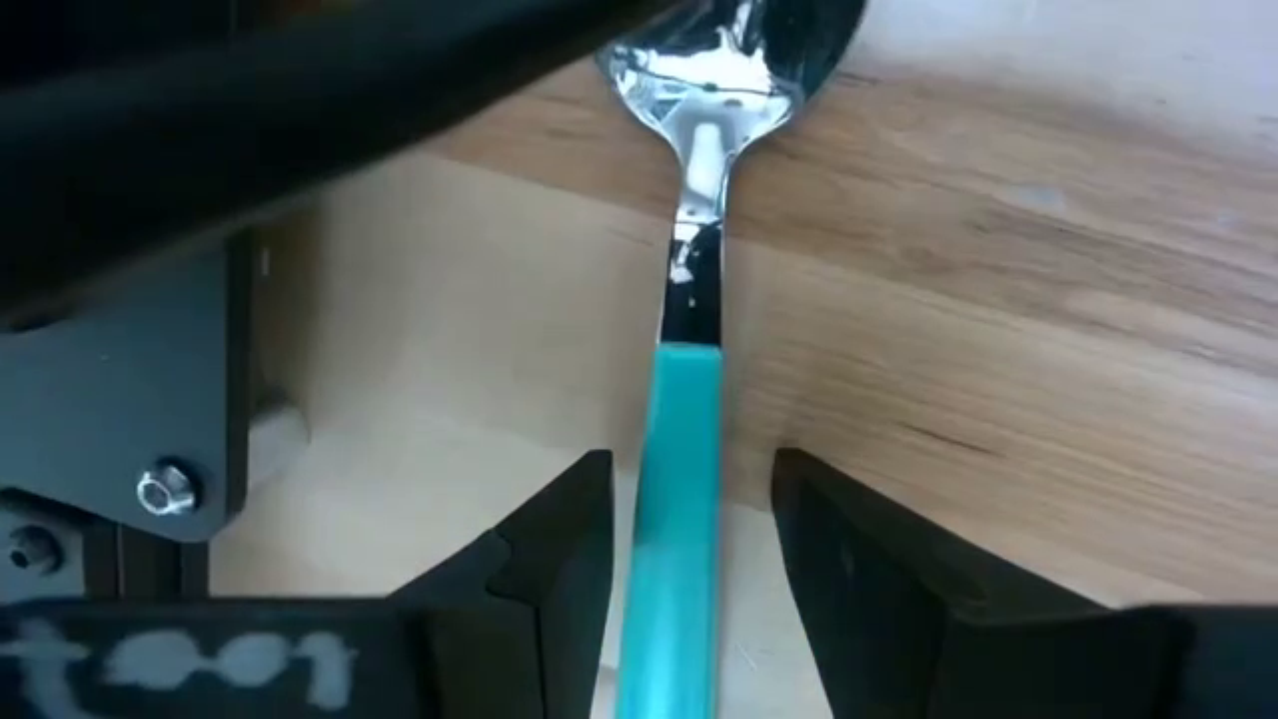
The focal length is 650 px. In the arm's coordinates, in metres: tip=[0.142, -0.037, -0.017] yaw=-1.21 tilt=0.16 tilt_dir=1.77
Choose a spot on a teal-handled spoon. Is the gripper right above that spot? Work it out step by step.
Teal-handled spoon: pixel (669, 460)
Spot straight below the gripper: (704, 476)
Gap right in the picture ≈ -0.005 m
Gap up in the picture ≈ 0.003 m
Picture right, in the arm's axes = (cos(yaw), sin(yaw)) = (cos(-1.21), sin(-1.21)) = (0.353, -0.936)
Picture up, in the arm's axes = (-sin(yaw), cos(yaw)) = (0.936, 0.353)
Move = gap right · picture right + gap up · picture up = -0.005 · (0.353, -0.936) + 0.003 · (0.936, 0.353) = (0.001, 0.006) m
Goal = tip + move = (0.142, -0.037) + (0.001, 0.006) = (0.143, -0.031) m
Distance to move = √(0.001² + 0.006²) = 0.006 m
Lined up (within 0.02 m)? 0.006 < 0.02, so yes
